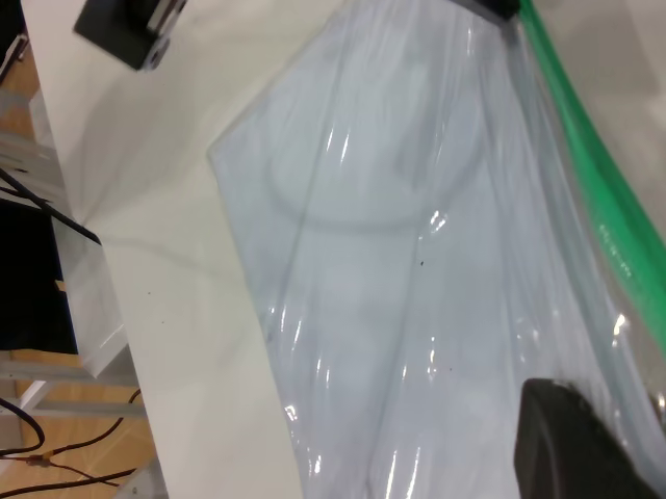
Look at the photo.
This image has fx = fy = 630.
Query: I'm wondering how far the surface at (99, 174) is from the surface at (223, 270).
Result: roughly 18.6 cm
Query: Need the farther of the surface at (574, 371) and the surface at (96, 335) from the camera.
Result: the surface at (96, 335)
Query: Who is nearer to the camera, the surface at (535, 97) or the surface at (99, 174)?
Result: the surface at (535, 97)
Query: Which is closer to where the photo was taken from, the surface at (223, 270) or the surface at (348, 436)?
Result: the surface at (348, 436)
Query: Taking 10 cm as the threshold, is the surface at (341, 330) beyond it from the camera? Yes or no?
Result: yes
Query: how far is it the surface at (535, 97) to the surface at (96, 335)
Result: roughly 95.1 cm
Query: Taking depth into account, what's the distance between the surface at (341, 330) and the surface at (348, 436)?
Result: roughly 4.8 cm
